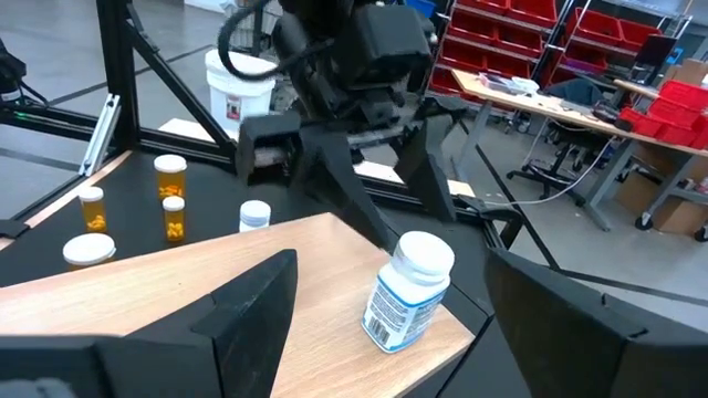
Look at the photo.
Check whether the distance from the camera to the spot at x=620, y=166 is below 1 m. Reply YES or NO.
NO
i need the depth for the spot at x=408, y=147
0.28 m
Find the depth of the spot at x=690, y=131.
2.32 m
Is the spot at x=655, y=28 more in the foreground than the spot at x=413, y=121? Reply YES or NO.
NO
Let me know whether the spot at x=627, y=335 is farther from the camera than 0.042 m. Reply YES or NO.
YES
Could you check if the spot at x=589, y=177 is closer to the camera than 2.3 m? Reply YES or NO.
NO
